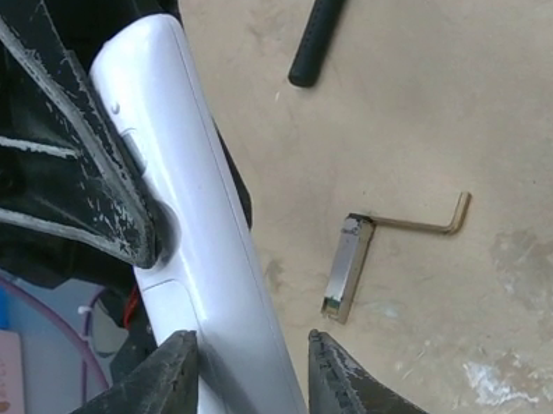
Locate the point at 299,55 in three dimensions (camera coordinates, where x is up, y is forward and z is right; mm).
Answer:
(100, 408, 15)

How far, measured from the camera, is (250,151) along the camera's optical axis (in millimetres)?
446

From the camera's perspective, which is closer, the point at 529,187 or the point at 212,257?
the point at 212,257

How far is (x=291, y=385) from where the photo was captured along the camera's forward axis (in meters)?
0.148

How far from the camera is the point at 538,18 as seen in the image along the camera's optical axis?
0.290 meters

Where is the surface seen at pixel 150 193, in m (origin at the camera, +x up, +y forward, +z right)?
(0.003, 0.151, -0.032)

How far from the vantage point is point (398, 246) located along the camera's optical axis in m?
0.312

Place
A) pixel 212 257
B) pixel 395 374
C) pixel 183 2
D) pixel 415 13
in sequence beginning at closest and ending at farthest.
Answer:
pixel 212 257
pixel 395 374
pixel 415 13
pixel 183 2

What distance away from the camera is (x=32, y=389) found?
636 millimetres

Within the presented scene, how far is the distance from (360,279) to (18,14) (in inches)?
8.60

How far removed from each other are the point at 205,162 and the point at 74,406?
0.472 meters

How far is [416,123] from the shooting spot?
329mm

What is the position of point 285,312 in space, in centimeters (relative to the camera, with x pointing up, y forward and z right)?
(-6.4, 36.2, 0.5)

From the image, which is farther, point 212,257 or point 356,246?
point 356,246

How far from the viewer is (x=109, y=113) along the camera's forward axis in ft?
0.519

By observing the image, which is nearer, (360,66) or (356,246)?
(356,246)

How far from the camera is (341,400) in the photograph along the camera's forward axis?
0.309 ft

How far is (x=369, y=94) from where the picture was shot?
36.6 centimetres

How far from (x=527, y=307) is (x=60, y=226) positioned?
0.186m

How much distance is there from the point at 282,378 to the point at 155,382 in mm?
53

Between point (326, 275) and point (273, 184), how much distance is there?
90 mm

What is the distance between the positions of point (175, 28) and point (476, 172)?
0.593 feet

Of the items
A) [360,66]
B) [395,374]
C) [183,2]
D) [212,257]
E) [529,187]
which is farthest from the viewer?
[183,2]
